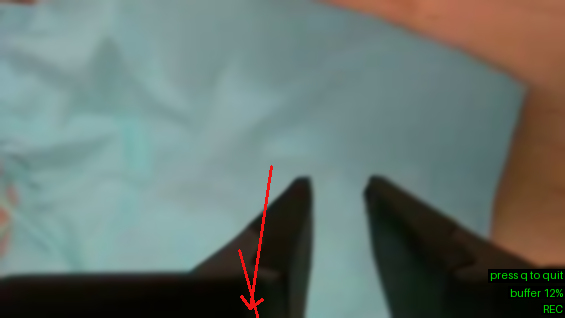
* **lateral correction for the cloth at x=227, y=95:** left by 2.3 inches
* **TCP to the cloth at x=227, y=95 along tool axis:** 4.8 inches
